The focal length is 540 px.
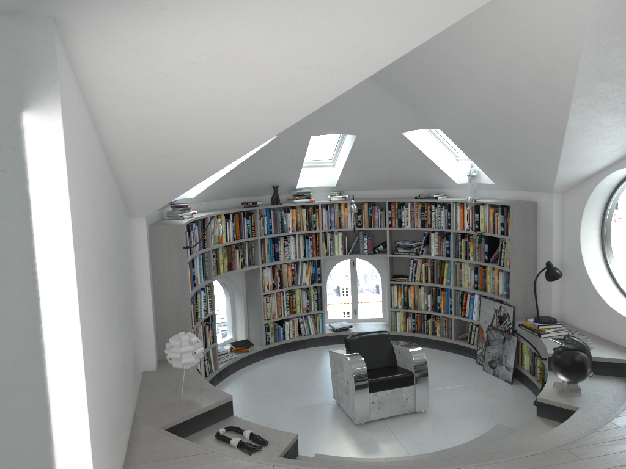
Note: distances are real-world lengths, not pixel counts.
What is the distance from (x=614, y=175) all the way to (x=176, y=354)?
4515 millimetres

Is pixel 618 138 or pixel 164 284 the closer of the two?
pixel 618 138

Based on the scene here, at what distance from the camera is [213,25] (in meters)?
2.55

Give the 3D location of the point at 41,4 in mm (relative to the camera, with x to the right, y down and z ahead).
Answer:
(-1142, -901, 2283)

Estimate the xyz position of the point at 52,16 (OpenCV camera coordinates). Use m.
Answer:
(-1.13, -0.88, 2.35)

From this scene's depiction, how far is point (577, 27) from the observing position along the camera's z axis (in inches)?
119

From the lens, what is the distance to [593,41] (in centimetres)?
311

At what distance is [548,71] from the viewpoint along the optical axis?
11.9 feet

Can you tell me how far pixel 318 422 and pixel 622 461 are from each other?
113 inches

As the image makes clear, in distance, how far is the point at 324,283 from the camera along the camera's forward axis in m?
8.13

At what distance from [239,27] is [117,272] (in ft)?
6.88

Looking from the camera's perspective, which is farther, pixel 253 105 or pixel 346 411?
pixel 346 411

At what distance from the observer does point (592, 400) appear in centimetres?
459

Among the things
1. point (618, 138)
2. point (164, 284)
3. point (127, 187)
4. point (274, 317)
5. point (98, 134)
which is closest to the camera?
point (98, 134)

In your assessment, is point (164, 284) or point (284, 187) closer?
point (164, 284)

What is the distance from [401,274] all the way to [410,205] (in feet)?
3.56

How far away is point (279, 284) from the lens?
7.40m

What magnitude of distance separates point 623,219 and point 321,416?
100ft

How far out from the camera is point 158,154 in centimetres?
379

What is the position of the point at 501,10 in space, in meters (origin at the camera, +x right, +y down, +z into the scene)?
(1.13, -1.25, 3.24)

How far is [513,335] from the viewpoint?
20.4ft

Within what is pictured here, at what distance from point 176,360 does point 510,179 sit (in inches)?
167

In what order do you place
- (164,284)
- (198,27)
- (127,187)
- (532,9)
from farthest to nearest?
(164,284) → (127,187) → (532,9) → (198,27)
